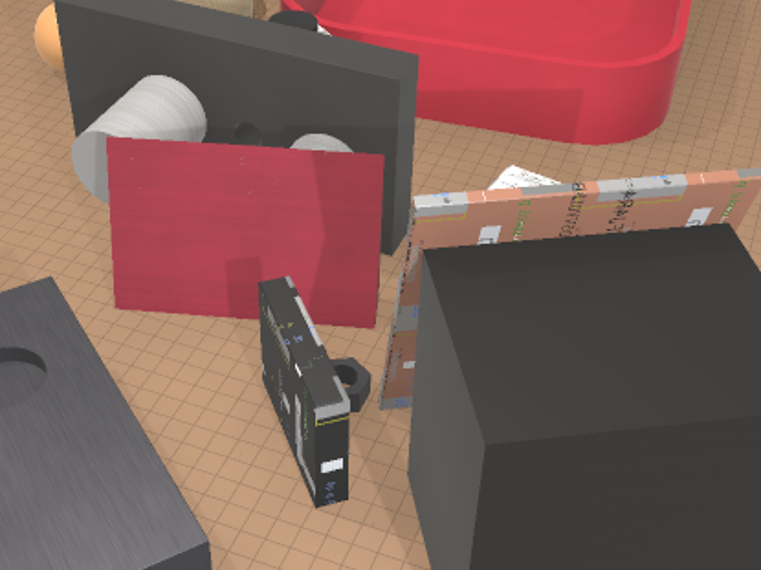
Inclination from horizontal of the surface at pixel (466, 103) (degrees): 90°
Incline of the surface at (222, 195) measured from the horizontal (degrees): 75°
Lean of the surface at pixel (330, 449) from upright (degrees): 0°
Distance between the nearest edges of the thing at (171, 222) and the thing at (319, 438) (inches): 1.6 inches
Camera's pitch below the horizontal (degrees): 40°
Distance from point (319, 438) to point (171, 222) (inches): 6.6 inches
